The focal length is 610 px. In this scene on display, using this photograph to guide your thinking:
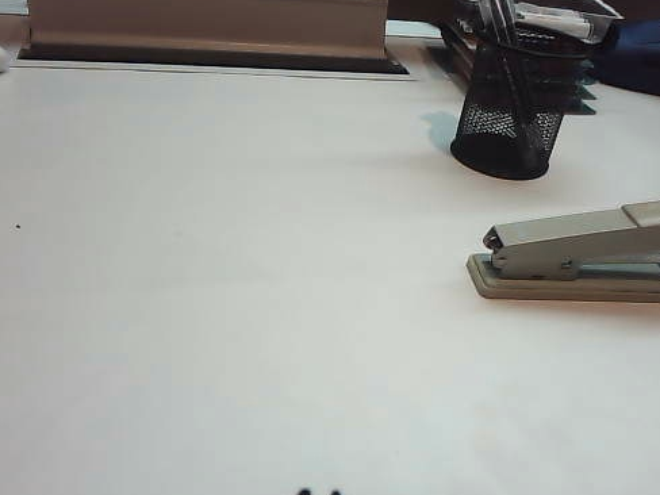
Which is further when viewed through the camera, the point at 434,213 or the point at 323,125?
the point at 323,125

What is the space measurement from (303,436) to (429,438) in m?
0.054

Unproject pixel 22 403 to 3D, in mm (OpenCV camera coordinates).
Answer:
(-126, 65, 263)

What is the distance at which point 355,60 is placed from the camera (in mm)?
686

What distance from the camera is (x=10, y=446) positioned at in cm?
24.6

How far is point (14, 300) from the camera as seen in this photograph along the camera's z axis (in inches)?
12.42

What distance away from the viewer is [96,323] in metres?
0.306

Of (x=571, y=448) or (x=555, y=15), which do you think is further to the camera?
(x=555, y=15)

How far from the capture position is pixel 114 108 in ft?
1.690

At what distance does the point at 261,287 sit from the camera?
340 mm

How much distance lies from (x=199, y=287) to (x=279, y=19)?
1.467ft

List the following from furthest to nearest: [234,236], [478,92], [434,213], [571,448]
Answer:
[478,92] > [434,213] > [234,236] > [571,448]

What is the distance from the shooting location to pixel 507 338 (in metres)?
0.321

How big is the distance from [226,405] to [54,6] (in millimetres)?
531

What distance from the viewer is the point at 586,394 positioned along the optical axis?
0.957ft

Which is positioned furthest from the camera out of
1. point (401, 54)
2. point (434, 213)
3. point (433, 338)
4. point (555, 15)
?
point (401, 54)

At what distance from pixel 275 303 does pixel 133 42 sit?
1.444 ft

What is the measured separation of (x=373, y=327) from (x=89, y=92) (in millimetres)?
355

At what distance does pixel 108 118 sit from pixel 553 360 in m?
0.379

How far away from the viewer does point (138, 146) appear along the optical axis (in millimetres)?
464

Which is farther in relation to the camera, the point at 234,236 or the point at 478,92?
the point at 478,92

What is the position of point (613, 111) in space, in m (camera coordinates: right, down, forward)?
(0.300, -0.144, 0.636)

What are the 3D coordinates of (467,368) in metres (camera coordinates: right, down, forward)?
(0.068, 0.060, 0.300)
